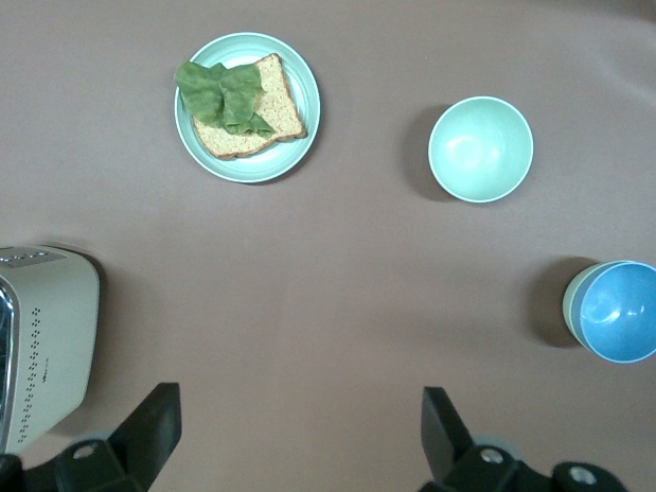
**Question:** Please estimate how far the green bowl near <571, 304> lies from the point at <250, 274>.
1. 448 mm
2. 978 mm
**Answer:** 1. 448 mm

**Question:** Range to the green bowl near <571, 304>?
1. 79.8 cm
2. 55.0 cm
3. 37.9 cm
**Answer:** 2. 55.0 cm

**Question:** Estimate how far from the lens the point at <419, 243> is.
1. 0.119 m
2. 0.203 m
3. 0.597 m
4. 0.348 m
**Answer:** 3. 0.597 m

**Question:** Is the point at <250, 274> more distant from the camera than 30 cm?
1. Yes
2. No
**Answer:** 1. Yes

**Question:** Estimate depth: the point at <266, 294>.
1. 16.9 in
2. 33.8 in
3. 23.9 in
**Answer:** 3. 23.9 in

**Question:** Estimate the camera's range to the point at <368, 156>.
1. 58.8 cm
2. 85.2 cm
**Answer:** 1. 58.8 cm

